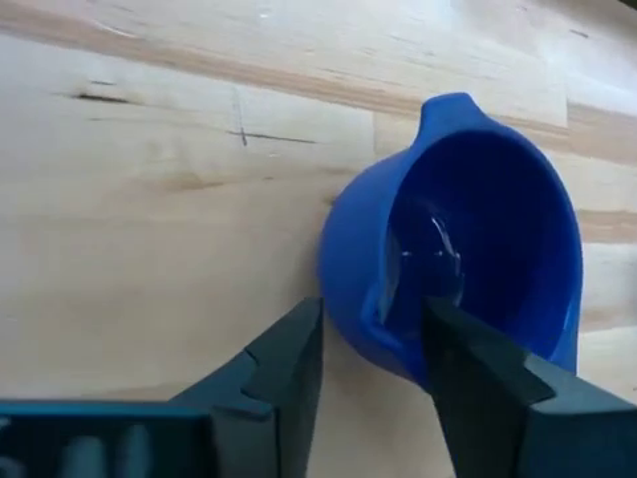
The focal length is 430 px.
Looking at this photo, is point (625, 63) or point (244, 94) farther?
point (625, 63)

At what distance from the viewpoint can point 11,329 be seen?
0.10 meters

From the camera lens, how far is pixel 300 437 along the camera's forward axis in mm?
74

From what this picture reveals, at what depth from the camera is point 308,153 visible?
0.14m

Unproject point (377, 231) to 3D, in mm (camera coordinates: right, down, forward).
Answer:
(13, -2, 94)

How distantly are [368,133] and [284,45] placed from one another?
40 millimetres

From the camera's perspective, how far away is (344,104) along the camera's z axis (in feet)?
0.48

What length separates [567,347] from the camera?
0.12 m

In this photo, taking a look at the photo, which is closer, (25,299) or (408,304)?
(25,299)

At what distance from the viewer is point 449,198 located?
144mm

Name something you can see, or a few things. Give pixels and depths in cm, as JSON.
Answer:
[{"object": "wall", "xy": [356, 287], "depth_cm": 9.7}]

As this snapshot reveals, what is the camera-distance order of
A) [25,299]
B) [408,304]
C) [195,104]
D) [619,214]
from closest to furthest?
[25,299]
[195,104]
[408,304]
[619,214]

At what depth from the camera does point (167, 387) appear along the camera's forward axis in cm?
11.6

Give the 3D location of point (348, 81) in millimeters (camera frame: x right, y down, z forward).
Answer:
(10, -54, 148)

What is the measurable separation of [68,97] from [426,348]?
0.11 meters

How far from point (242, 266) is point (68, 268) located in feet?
0.14

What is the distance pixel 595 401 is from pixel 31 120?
5.08 inches

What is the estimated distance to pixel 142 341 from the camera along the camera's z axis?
114 mm
